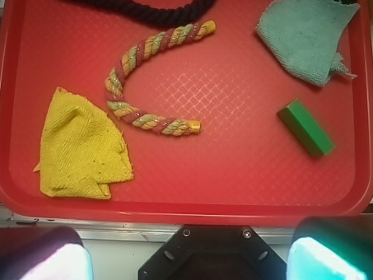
<question>Please estimate the real-world length of the green block at (306, 128), taking its longest visible dimension. Roughly is fine. Don't use digits.</question>
<answer>six centimetres</answer>
<question>In this picture, how far from the camera is the green block at (306, 128)? Roughly is fine. Don't use digits.</question>
<answer>twenty-six centimetres</answer>
